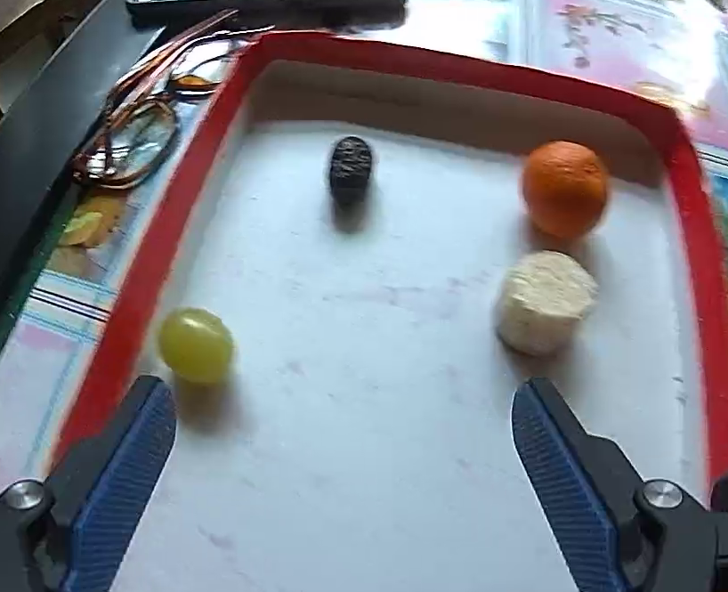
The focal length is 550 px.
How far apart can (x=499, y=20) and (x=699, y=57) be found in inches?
5.56

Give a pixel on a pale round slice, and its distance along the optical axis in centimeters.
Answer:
[546, 302], 16.9 centimeters

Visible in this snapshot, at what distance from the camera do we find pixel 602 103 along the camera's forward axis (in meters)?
0.22

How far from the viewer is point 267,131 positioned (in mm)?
228

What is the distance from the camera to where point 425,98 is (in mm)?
233

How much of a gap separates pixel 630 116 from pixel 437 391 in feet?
0.51

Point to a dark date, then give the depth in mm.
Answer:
[351, 168], 198 mm

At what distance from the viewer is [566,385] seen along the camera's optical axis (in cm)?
18.0

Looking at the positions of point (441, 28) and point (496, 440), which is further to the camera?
point (441, 28)

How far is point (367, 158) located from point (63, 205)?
5.22 inches

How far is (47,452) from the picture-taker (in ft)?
0.53

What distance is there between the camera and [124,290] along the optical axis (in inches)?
6.25

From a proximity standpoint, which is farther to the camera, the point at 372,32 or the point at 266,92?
the point at 372,32

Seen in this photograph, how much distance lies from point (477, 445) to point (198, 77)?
8.12 inches

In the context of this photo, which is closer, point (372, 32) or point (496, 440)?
point (496, 440)

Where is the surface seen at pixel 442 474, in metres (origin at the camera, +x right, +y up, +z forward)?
(0.025, -0.056, 0.165)

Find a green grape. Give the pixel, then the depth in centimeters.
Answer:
(195,344), 16.1 centimeters

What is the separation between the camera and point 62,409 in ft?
0.56

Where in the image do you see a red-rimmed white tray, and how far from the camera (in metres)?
(702,206), 0.192 metres

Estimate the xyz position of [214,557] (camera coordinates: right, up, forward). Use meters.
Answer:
(-0.044, -0.080, 0.149)

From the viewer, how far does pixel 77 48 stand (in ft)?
0.82
